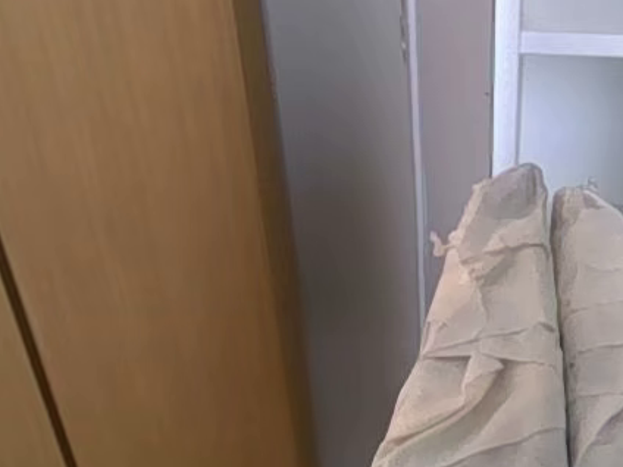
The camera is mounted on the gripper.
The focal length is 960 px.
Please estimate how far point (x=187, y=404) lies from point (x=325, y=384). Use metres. They're about 0.210 metres apart.
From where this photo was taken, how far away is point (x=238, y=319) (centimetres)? Estimated at 53.2 centimetres.
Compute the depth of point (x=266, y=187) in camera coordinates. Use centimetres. I'd say 50.4 centimetres.
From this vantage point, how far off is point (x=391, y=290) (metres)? Point (x=391, y=290) sits about 0.706 metres away.
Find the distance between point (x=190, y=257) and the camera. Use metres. Point (x=190, y=257) sits about 0.512 metres away.
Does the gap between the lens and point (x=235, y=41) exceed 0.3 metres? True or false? true
